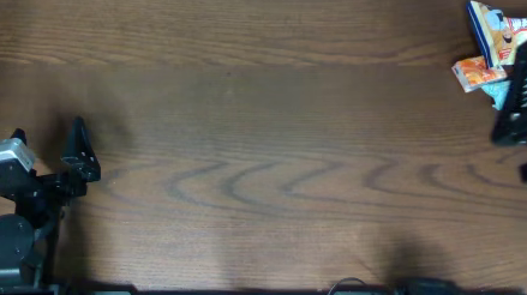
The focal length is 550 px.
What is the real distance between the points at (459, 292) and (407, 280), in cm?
6.3
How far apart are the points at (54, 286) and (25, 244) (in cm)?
8.8
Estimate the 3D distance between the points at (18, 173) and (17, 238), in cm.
12.3
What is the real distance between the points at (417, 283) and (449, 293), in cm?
3.9
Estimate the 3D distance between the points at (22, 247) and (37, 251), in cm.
2.8
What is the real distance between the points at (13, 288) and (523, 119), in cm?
54.0
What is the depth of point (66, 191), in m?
0.707
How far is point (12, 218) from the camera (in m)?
0.596
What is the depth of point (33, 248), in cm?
59.0
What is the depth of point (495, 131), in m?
0.408
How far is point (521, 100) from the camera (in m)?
0.410
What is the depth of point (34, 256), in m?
0.602
